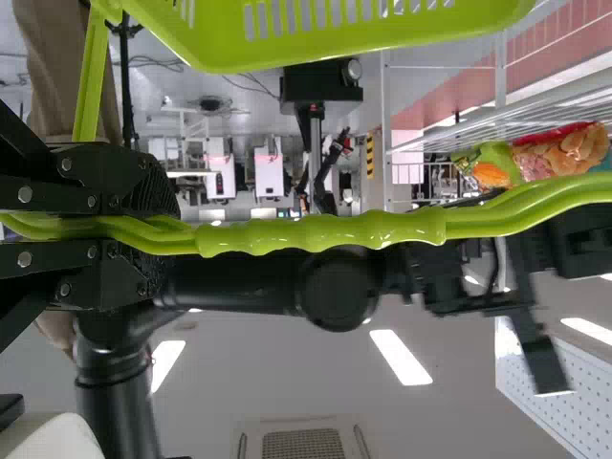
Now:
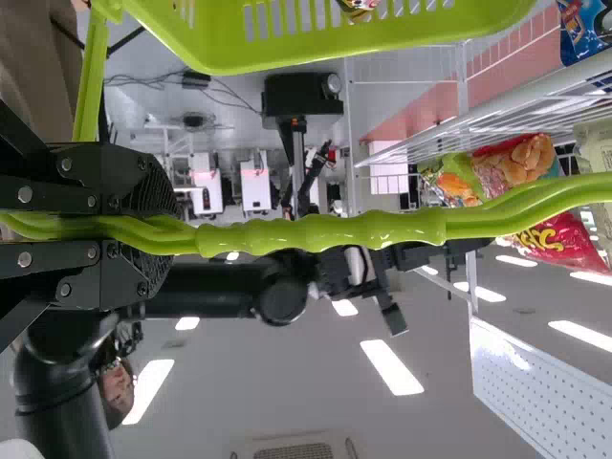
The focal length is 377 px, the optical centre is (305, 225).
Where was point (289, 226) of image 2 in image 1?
moved
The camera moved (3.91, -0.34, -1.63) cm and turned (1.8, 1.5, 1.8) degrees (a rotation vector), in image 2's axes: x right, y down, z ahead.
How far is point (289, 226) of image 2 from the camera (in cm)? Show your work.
In image 1: it moved, so can't triangulate
Depth by eye ≈ 14.0 cm
